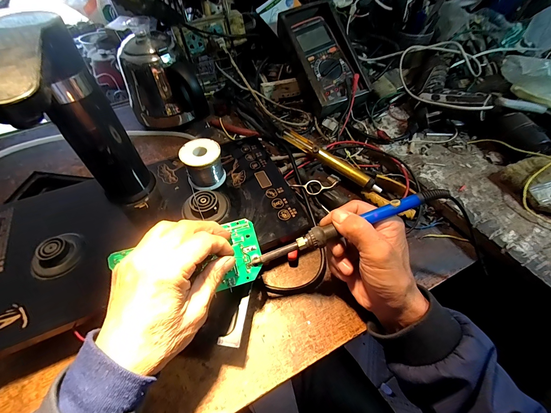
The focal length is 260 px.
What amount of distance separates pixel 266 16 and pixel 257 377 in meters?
0.63

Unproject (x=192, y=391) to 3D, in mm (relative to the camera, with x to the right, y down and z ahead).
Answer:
(-84, 190, 264)

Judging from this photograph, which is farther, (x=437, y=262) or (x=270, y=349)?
(x=437, y=262)

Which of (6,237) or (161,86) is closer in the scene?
(6,237)

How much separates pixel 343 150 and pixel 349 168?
0.07 m

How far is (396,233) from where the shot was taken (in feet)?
0.86

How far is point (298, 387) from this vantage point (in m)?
0.58

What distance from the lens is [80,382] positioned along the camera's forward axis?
181 mm

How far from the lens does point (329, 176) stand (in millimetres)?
435

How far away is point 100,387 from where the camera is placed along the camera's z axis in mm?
177

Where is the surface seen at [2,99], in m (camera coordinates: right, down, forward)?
(-0.147, -0.058, 0.139)

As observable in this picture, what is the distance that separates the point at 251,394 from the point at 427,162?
409 mm

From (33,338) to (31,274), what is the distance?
0.07 metres

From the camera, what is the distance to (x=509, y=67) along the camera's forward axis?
43.3 cm

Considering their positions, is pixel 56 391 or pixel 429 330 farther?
pixel 429 330

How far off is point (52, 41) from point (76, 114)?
62 millimetres

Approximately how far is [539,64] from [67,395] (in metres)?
0.68

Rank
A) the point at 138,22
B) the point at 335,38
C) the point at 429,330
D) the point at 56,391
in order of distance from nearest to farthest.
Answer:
1. the point at 56,391
2. the point at 429,330
3. the point at 138,22
4. the point at 335,38

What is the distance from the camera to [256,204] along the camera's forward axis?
345mm

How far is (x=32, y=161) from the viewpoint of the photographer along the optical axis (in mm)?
458

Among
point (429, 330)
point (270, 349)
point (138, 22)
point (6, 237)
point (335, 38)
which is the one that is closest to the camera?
point (429, 330)

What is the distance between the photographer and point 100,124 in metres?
0.28

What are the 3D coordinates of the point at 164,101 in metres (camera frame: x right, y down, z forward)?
(-0.209, -0.198, 0.485)
